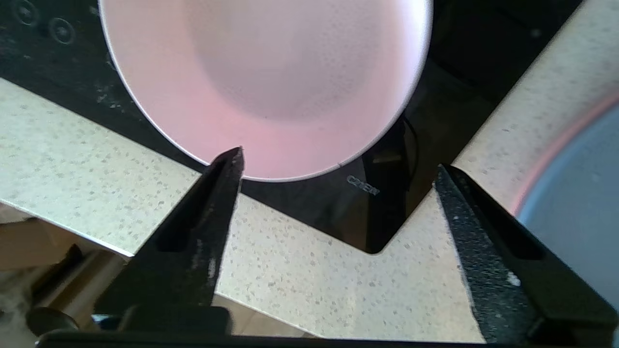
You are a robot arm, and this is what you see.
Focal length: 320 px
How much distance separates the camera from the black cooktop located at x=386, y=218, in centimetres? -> Close to 20 centimetres.
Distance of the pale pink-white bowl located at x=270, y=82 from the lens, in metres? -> Roughly 0.17 metres from the viewpoint.
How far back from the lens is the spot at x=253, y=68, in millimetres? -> Close to 163 millimetres.
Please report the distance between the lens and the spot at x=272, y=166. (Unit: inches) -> It's 6 inches away.
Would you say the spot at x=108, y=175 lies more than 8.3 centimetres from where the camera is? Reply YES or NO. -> YES
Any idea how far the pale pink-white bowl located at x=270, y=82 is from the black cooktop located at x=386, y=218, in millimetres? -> The distance is about 108 millimetres.
